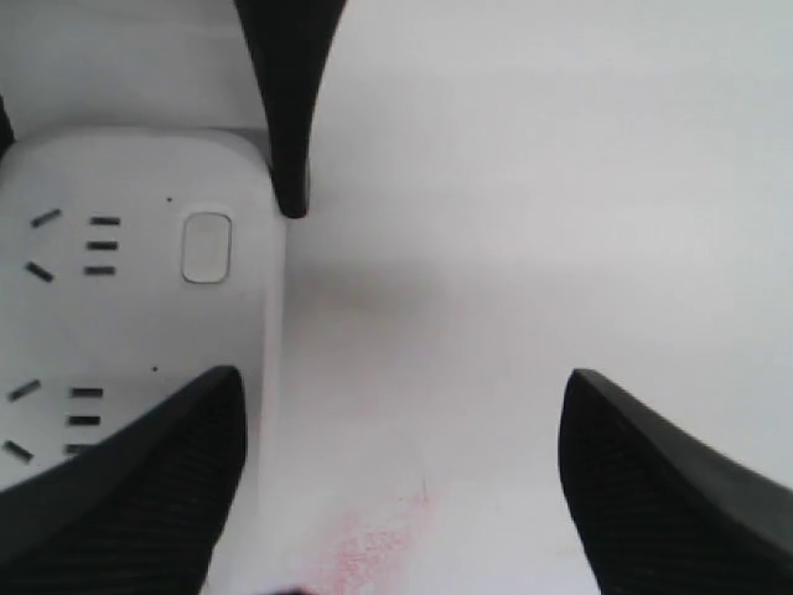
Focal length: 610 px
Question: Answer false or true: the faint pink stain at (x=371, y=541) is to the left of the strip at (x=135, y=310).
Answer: false

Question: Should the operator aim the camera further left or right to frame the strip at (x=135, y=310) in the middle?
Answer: left

